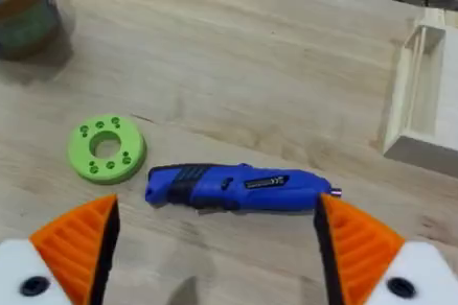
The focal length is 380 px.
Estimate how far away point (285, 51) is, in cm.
53.9
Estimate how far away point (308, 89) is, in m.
0.514
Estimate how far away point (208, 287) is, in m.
0.410
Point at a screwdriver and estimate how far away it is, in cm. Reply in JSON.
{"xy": [235, 188], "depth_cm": 41.0}
